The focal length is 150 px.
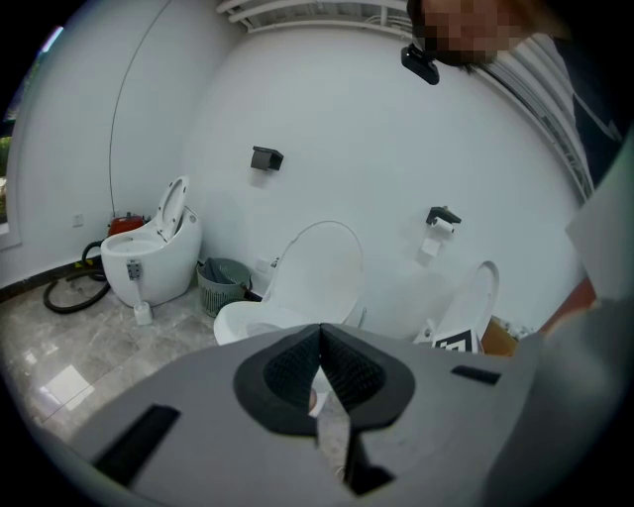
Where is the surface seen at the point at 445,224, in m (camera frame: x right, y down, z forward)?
(0.682, -0.147, 0.650)

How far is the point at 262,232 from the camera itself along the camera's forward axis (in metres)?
0.973

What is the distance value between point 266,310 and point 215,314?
558 millimetres

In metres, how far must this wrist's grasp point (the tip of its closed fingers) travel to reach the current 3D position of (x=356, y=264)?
0.472

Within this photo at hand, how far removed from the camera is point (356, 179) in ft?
2.585

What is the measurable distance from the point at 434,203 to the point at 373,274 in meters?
0.566

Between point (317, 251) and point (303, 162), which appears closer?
point (317, 251)

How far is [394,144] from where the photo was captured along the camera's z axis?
0.694 m

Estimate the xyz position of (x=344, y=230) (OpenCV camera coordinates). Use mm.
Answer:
(102, -82, 563)

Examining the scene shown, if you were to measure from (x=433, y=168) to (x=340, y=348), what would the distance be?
3.424 ft

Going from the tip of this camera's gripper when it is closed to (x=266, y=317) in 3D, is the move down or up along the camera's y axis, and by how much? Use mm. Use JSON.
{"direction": "down", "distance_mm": 194}

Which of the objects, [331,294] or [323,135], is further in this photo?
[323,135]

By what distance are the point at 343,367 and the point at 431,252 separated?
90.3cm

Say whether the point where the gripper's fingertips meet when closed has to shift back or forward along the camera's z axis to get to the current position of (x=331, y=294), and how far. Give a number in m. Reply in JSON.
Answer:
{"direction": "forward", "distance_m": 0.468}

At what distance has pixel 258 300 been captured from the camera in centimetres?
106.0

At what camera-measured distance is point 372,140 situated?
2.344ft

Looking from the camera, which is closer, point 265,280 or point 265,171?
point 265,171

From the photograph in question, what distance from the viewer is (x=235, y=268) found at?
102.8 centimetres

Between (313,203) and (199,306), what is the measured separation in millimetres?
1033

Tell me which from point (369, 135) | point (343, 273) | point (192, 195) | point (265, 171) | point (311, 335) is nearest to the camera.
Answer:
point (311, 335)

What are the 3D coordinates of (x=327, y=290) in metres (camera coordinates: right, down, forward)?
(0.039, 0.155, 0.581)

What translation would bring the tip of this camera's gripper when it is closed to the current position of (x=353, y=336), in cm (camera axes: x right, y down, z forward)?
(1.6, 0.3, -2.0)

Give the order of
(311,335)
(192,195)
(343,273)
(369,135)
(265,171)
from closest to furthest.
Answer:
(311,335) → (343,273) → (369,135) → (265,171) → (192,195)

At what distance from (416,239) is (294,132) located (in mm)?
994

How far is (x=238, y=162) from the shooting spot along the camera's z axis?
89.9 centimetres

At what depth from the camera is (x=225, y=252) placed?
1075 mm

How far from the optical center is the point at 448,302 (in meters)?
0.814
